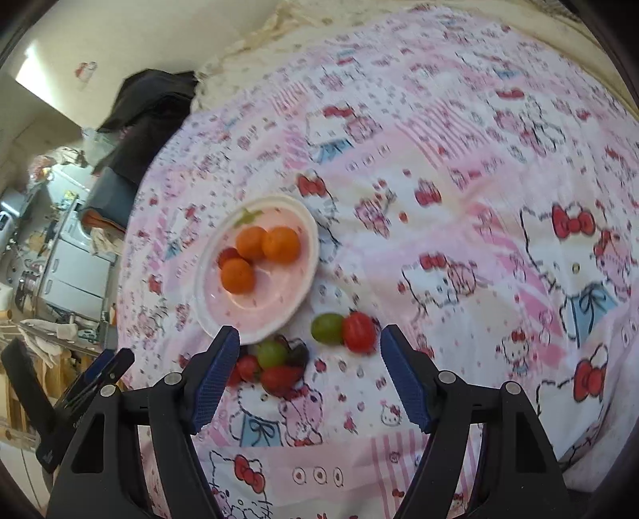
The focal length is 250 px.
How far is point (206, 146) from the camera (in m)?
0.530
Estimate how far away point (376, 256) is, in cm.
22.7
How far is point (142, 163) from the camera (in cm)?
63.0
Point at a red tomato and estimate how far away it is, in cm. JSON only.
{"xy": [358, 331], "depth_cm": 19.5}
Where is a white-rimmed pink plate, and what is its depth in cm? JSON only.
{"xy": [256, 315], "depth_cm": 28.4}
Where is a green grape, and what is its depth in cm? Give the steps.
Location: (328, 328)
Edges: (310, 328), (342, 329)
Size in the image = √((342 − 310)² + (329 − 328)²) = 32 px
Real size ≈ 2.9 cm
Distance from the camera = focal length × real size ÷ size in the image = 250 × 2.9 ÷ 32 = 22.7 cm
